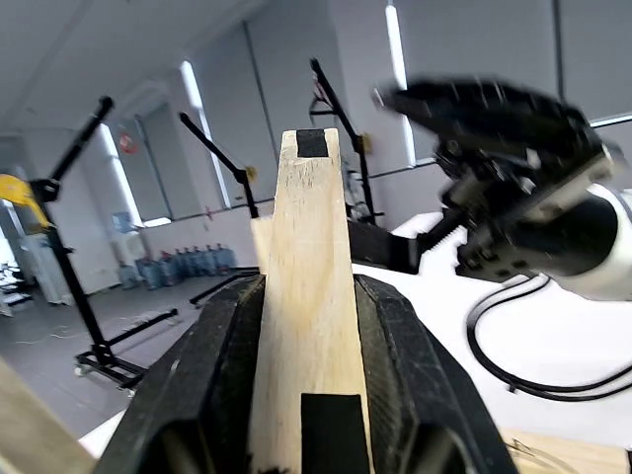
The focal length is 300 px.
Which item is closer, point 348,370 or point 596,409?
point 348,370

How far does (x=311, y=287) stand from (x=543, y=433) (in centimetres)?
29.1

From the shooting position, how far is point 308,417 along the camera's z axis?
0.070 meters

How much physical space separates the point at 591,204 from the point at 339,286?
167mm

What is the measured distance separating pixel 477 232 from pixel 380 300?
131mm

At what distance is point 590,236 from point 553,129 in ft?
0.231

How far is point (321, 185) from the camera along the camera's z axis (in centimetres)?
12.1

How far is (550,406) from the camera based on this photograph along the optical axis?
0.277 meters

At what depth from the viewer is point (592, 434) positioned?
24.3 centimetres

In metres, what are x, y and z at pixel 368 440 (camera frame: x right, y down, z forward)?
(0.012, 0.040, 0.067)

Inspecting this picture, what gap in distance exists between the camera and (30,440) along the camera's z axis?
0.320ft

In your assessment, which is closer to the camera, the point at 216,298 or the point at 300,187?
the point at 216,298

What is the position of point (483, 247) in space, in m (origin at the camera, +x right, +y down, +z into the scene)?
(0.096, -0.006, 0.172)

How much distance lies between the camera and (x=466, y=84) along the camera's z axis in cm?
13.3

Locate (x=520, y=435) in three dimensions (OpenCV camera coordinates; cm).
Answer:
(16.7, 14.4, 24.3)

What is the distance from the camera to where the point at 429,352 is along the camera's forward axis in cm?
6.0

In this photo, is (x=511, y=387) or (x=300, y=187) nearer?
(x=300, y=187)

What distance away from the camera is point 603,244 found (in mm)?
166

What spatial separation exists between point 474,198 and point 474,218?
0.041ft

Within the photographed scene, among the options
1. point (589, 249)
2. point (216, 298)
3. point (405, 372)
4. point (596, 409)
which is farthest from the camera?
point (596, 409)

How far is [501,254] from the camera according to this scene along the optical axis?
167mm

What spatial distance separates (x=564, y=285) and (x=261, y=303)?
0.204 meters

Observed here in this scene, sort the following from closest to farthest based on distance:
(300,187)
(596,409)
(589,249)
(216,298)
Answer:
(216,298) → (300,187) → (589,249) → (596,409)
